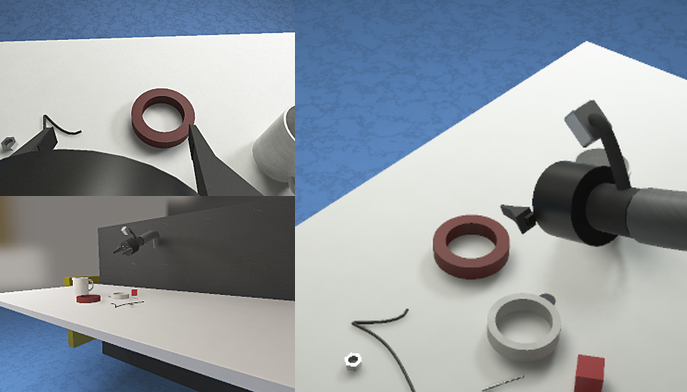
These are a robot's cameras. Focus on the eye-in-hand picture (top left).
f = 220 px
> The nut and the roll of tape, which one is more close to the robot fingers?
roll of tape
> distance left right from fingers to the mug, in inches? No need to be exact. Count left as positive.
-8
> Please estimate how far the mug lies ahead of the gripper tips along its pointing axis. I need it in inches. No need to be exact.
5
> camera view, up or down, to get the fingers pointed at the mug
down
